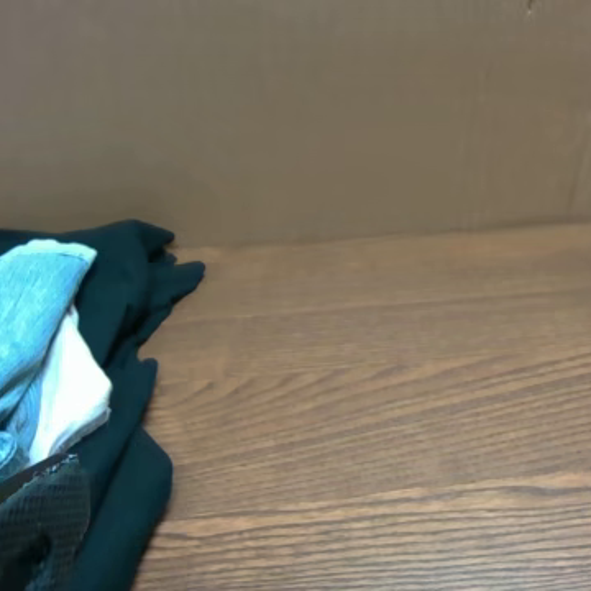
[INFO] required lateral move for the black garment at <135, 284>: left
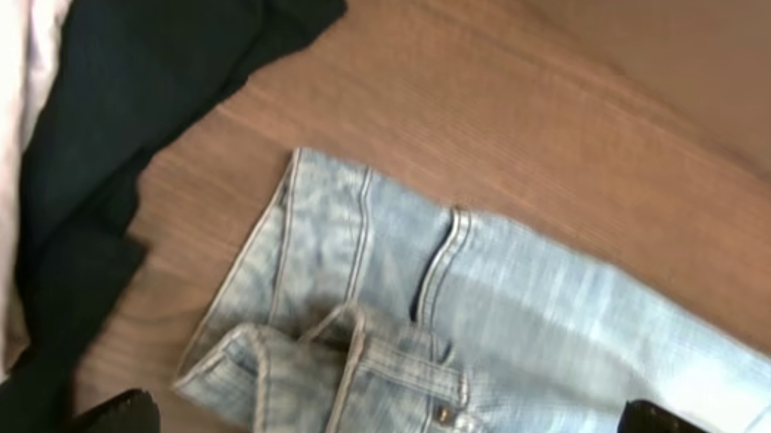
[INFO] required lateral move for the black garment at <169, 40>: left
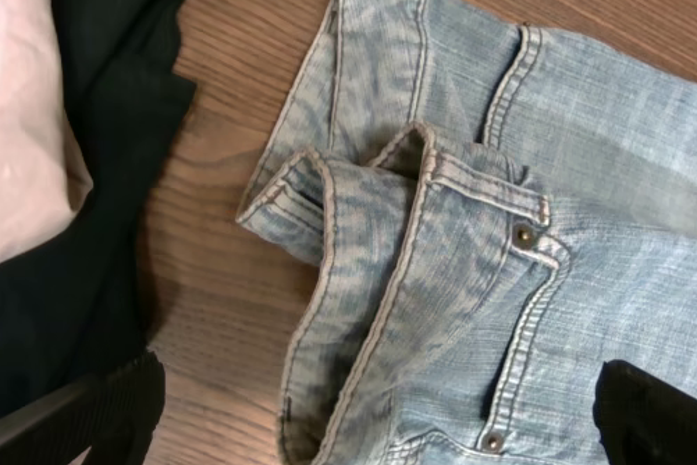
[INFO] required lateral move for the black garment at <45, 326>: left
